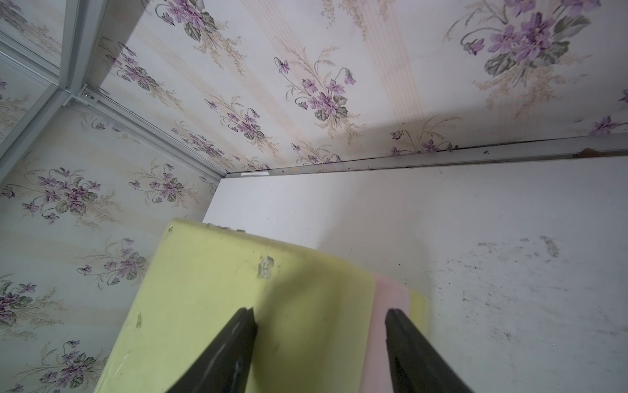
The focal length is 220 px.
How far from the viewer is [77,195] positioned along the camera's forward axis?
0.515 metres

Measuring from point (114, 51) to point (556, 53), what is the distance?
614 millimetres

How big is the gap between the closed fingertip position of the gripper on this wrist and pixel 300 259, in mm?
25

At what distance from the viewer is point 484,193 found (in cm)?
27.0

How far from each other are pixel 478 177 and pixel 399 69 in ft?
0.529

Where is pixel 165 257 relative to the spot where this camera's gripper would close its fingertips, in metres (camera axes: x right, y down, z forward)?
(-0.126, -0.002, 0.090)

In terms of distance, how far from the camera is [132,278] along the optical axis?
0.594 metres

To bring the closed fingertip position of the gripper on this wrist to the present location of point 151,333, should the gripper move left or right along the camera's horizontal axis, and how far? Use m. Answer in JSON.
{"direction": "left", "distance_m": 0.117}

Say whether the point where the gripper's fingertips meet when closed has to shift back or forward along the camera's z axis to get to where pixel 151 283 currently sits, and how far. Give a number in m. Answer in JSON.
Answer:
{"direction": "forward", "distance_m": 0.086}

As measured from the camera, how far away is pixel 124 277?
1.905ft

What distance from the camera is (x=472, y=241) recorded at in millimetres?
257

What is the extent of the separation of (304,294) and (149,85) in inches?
21.04

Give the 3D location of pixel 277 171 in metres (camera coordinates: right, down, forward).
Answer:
(-0.094, -0.056, 0.552)

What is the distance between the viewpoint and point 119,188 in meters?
0.572

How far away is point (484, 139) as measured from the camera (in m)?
0.301

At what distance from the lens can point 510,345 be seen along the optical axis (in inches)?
8.16

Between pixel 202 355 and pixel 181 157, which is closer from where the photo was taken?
pixel 202 355

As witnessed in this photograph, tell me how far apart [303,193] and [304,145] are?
9.1 centimetres

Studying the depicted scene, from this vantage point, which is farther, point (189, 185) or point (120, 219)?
point (189, 185)

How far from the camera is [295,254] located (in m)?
0.104

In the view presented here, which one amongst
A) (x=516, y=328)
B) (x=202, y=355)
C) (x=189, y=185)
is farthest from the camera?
(x=189, y=185)

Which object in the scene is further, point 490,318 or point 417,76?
point 417,76

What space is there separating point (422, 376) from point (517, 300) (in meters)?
0.227

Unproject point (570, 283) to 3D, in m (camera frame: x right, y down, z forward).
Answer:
(0.234, 0.075, 0.201)

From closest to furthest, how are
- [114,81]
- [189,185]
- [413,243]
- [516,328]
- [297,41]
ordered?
[516,328] → [297,41] → [413,243] → [114,81] → [189,185]

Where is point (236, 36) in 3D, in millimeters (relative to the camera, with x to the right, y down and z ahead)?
(-104, -196, 291)

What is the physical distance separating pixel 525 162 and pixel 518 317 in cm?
16.2
